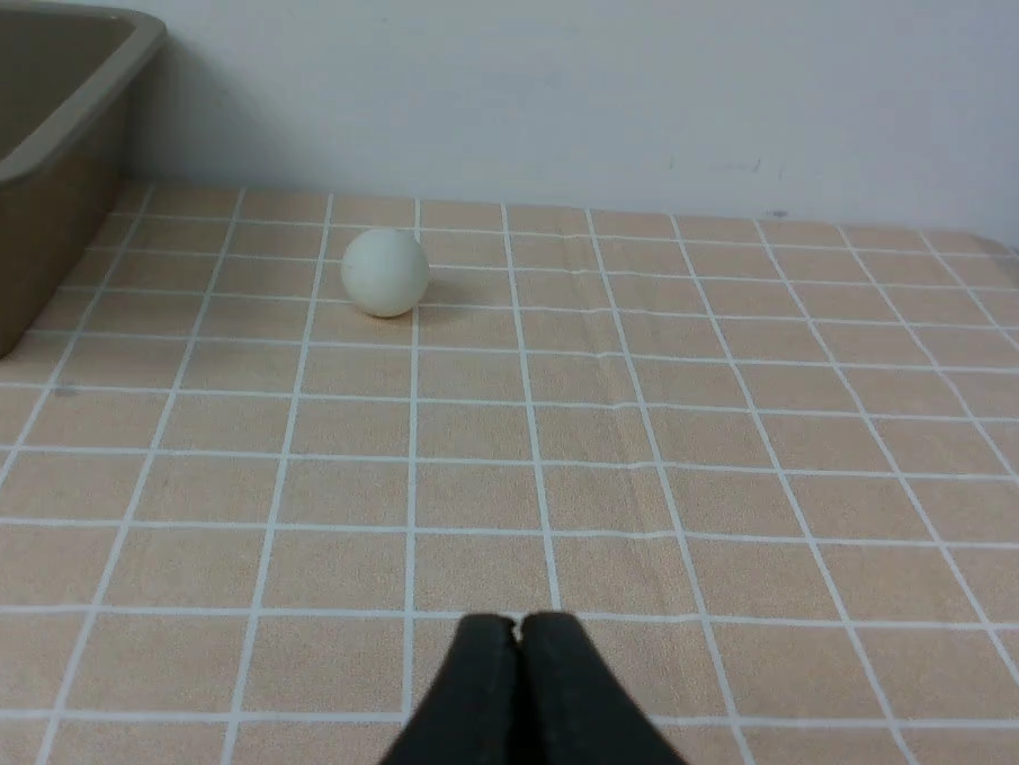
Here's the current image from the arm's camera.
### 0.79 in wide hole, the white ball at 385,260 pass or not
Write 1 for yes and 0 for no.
0

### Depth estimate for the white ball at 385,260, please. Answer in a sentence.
Along the camera's viewing axis, the white ball at 385,260 is 17.7 in out.

